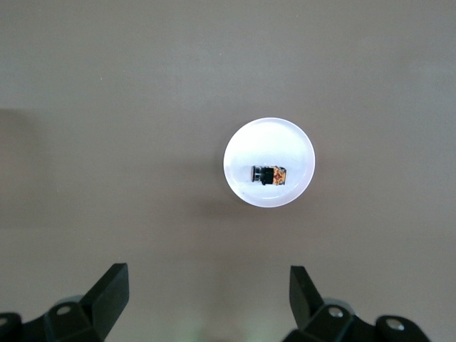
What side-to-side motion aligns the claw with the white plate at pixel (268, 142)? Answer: right: 94 mm
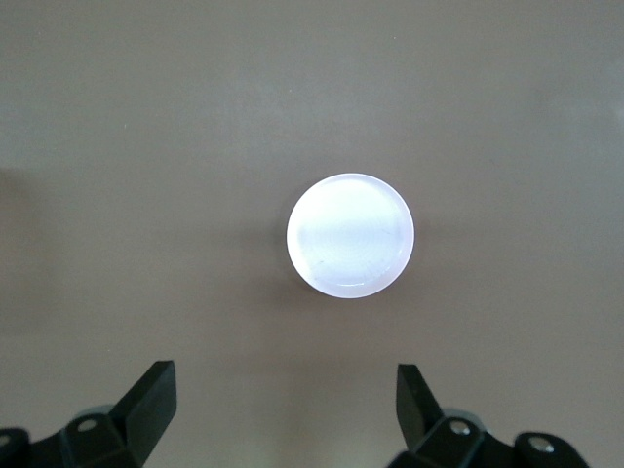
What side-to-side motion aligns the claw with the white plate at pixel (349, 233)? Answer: right: 67 mm
